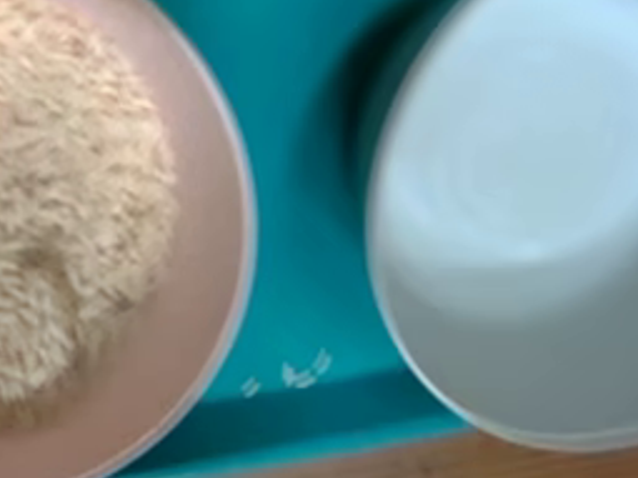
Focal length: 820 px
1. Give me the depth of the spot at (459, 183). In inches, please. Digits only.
8.8
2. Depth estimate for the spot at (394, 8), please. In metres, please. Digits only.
0.208
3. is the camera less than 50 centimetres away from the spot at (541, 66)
Yes.
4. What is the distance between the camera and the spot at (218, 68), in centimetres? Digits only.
19.9
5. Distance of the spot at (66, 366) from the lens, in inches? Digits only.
7.4
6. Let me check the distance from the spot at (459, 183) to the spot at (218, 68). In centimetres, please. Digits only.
7.1
